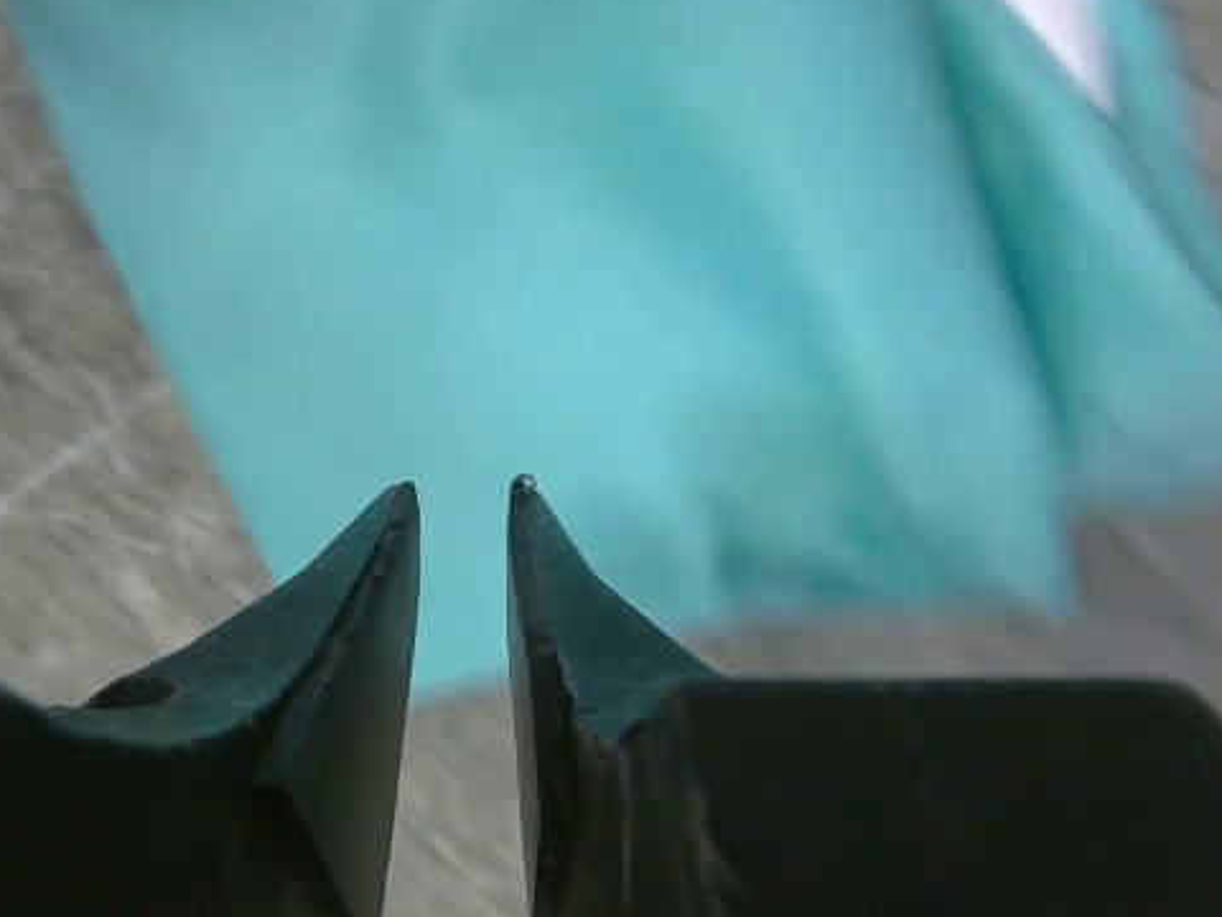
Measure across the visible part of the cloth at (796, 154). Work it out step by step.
True span ≈ 22.1 cm
Endpoints: (107, 247), (1182, 103)
Span in pixels = √((1182 - 107)² + (247 - 103)²) = 1085 px
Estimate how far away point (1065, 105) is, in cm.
15.9
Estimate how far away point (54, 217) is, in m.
0.286
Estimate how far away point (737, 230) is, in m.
0.175
